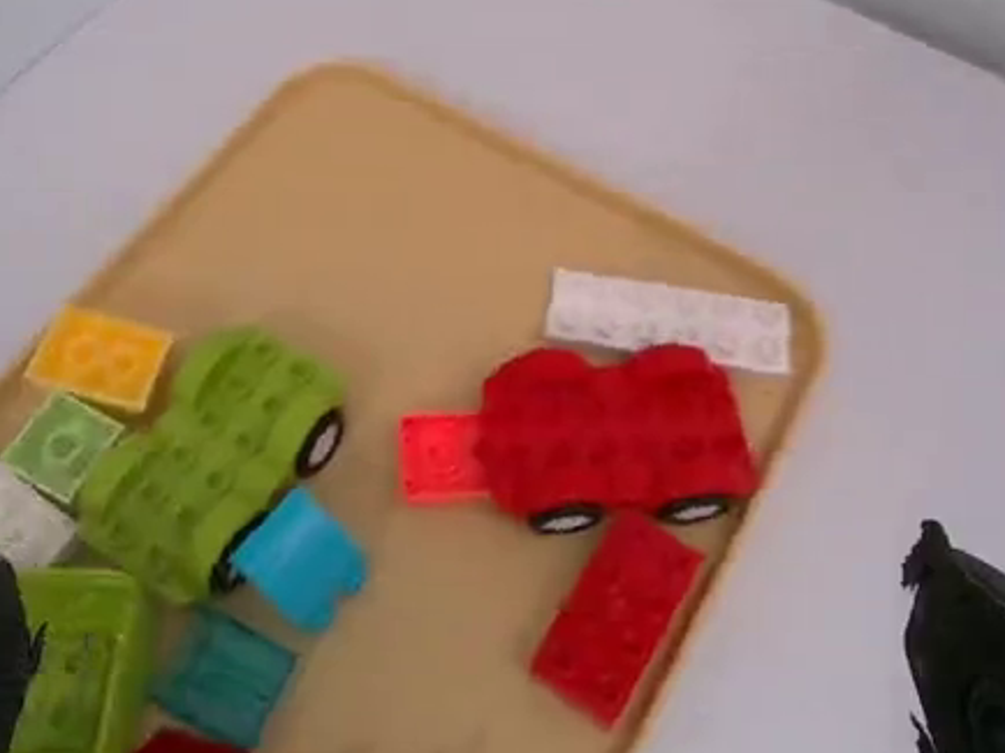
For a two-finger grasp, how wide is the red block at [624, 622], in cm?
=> 3.3 cm
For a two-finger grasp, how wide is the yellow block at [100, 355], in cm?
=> 3.2 cm
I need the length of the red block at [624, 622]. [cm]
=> 6.3 cm
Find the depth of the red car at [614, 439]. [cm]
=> 31.5 cm
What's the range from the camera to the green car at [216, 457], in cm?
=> 31.5 cm
